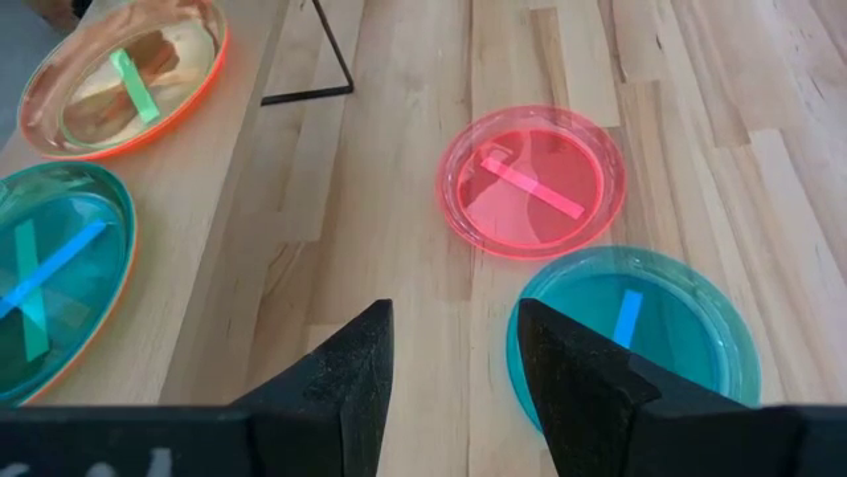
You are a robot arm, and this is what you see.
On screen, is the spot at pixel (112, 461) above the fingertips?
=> No.
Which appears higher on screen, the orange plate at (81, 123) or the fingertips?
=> The orange plate at (81, 123) is higher in the photo.
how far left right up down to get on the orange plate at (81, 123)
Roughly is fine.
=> Translate 10 inches to the left and 1 inch up.
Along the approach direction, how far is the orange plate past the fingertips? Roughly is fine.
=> Approximately 8 inches.
